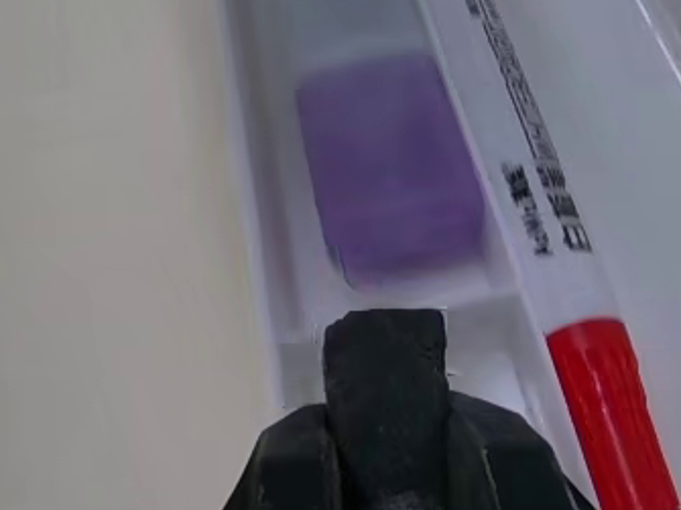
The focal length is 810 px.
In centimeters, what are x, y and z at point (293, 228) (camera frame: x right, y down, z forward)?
(-0.9, -0.5, 14.8)

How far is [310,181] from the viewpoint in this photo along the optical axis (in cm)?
15.0

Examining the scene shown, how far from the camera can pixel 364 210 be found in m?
0.13

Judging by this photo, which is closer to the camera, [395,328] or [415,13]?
[395,328]

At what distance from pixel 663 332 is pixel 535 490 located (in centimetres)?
7.1

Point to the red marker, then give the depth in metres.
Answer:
(531,216), 0.135 metres

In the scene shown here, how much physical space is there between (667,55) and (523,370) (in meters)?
0.08

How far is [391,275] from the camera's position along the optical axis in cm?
13.3

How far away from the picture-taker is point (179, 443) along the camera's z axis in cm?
12.9

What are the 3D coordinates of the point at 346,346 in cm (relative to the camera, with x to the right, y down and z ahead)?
(0.1, 1.1, 9.8)

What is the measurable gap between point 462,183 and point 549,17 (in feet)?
0.20

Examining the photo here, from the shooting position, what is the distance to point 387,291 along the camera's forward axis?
13.5 centimetres

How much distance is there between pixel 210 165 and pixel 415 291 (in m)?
0.05

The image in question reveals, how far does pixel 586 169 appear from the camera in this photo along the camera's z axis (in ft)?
0.50

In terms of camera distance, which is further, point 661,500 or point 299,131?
point 299,131

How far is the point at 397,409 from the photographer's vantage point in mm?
89

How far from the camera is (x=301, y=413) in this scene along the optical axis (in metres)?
0.10

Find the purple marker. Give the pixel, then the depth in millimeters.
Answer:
(385,167), 135 millimeters
